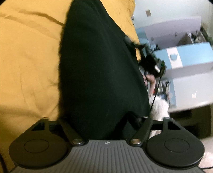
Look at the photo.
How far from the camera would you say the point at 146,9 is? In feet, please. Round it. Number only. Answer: 5
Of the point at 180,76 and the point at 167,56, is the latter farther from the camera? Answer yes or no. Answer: no
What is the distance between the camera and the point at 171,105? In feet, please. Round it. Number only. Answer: 6
